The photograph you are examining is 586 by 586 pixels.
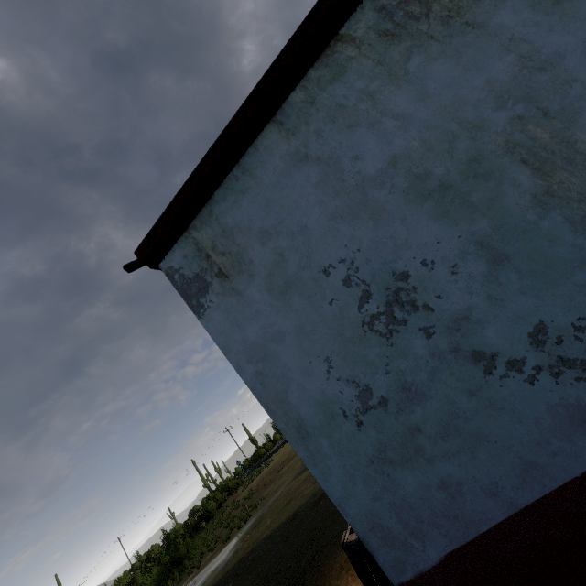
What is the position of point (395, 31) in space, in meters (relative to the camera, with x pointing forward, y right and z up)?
(2.12, 0.74, 1.89)

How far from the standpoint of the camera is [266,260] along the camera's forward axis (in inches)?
96.3

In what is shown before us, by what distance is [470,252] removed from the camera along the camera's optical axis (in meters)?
1.89

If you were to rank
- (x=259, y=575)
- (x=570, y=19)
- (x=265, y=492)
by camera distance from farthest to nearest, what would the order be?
(x=265, y=492)
(x=259, y=575)
(x=570, y=19)

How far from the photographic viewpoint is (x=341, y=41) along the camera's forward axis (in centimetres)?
227

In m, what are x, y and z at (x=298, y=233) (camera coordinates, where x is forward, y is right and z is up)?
(2.35, 0.05, 0.47)

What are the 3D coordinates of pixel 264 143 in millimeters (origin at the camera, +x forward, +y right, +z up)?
(2494, -246, 1274)

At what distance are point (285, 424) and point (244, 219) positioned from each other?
1.74 metres

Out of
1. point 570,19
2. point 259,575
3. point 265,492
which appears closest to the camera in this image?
point 570,19

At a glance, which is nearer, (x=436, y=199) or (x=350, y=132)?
(x=436, y=199)

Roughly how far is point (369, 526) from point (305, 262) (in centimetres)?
196

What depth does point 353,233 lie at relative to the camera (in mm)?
2178

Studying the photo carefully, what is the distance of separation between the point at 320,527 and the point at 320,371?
681 centimetres

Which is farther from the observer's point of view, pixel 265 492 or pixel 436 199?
pixel 265 492

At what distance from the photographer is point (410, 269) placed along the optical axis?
2021 millimetres

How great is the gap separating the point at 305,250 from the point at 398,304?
811 millimetres

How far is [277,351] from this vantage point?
2379 millimetres

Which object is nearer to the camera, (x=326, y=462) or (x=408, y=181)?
(x=408, y=181)

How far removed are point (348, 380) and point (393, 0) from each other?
2788mm

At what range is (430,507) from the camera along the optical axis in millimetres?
1925

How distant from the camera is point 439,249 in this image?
1.96 m

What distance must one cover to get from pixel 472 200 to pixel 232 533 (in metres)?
21.1

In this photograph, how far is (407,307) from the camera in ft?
6.63
